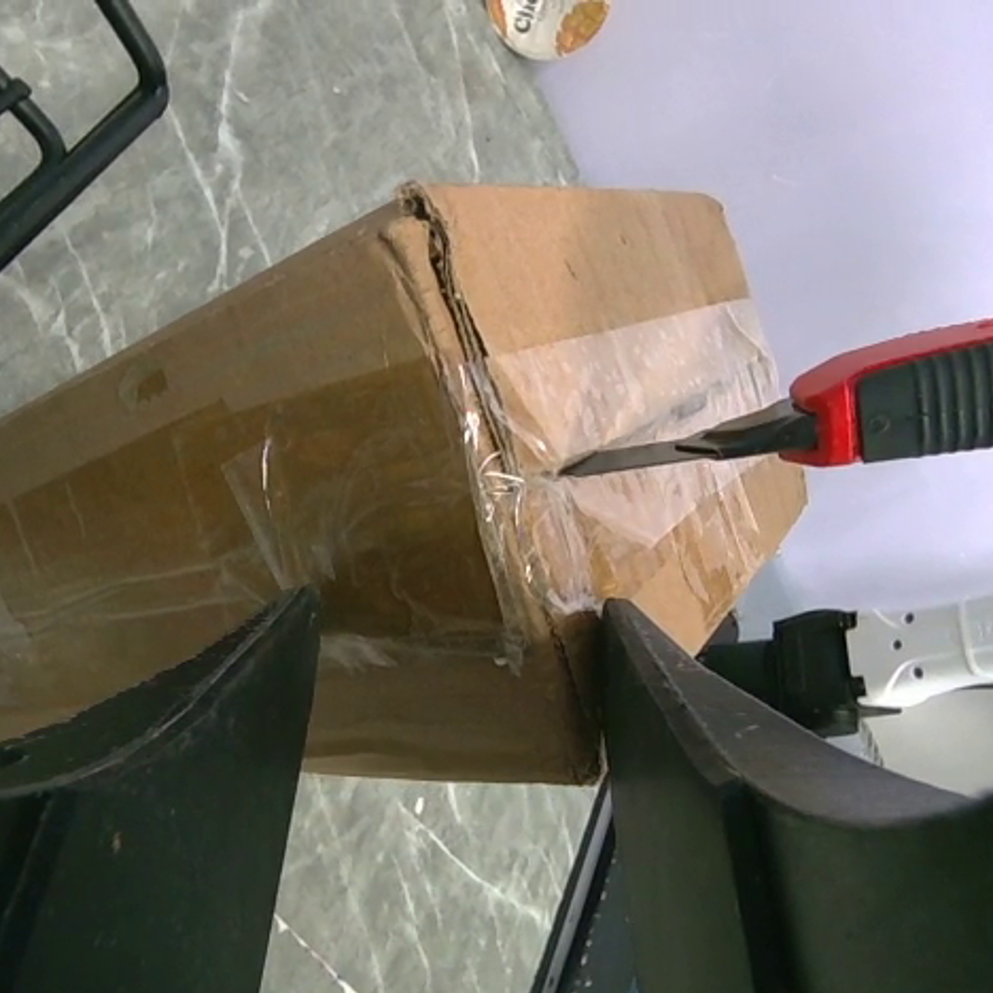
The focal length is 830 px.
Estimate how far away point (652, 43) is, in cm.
66.0
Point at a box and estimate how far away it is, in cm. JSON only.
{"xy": [355, 429], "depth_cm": 13.3}
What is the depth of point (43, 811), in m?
0.059
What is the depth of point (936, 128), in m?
0.630
